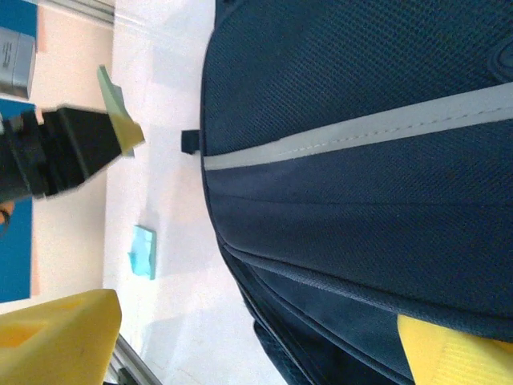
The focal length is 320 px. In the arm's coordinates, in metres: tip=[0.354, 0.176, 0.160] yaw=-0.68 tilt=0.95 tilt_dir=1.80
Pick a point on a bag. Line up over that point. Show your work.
Bag: at (357, 132)
Spot straight below the gripper: (435, 258)
Error right in the image ≈ 0.004 m
Error up in the image ≈ 0.060 m
Image right, in the arm's axes = (cos(yaw), sin(yaw)) = (cos(-0.68), sin(-0.68)) = (0.778, -0.629)
Image up, in the arm's axes = (-sin(yaw), cos(yaw)) = (0.629, 0.778)
Move = error right × image right + error up × image up = 0.004 × (0.778, -0.629) + 0.060 × (0.629, 0.778) = (0.041, 0.044) m
New position = tip + move = (0.354, 0.176) + (0.041, 0.044) = (0.395, 0.220) m
Length of the move = √(0.041² + 0.044²) = 0.060 m
Lined up before moving (within 0.02 m)? 0.060 ≥ 0.02, so no
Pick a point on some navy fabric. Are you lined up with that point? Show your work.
Navy fabric: at (393, 54)
Spot straight below the gripper: (435, 258)
Error right in the image ≈ 0.022 m (measured in the arm's xy plane; from this camera angle, the point appears left of the landing spot)
Error up in the image ≈ 0.084 m
Image right, in the arm's axes = (cos(yaw), sin(yaw)) = (cos(-0.68), sin(-0.68)) = (0.778, -0.629)
Image up, in the arm's axes = (-sin(yaw), cos(yaw)) = (0.629, 0.778)
Move = error right × image right + error up × image up = 0.022 × (0.778, -0.629) + 0.084 × (0.629, 0.778) = (0.070, 0.052) m
New position = tip + move = (0.354, 0.176) + (0.070, 0.052) = (0.424, 0.228) m
Length of the move = √(0.070² + 0.052²) = 0.087 m
Lined up (within 0.02 m)? 0.087 ≥ 0.02, so no
